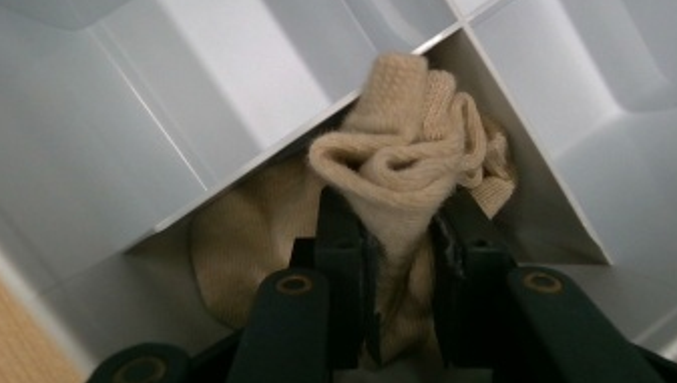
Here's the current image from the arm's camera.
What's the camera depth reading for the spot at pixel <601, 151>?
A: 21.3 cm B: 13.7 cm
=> B
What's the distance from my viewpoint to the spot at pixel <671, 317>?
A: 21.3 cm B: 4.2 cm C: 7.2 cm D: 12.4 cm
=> C
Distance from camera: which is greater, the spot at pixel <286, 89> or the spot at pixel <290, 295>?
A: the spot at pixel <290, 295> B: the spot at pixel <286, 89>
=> B
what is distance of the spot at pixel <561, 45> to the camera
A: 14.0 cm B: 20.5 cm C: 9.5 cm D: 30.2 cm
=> A
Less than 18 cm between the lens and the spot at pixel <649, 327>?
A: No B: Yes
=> B
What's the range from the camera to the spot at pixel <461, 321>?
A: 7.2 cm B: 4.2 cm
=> A
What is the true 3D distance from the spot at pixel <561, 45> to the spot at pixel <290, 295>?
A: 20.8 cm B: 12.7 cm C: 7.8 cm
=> B
